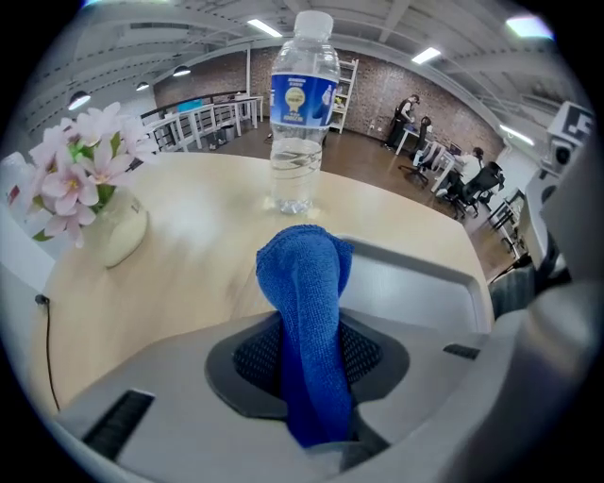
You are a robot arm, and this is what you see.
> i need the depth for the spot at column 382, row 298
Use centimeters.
12.9 cm.
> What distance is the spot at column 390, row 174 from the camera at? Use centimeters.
The depth is 223.9 cm.
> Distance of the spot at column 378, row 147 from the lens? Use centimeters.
Estimated at 318.4 cm.
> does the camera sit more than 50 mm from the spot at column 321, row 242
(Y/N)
Y.
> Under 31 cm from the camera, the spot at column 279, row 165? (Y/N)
Y.
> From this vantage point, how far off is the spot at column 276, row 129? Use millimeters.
That's 121 mm.
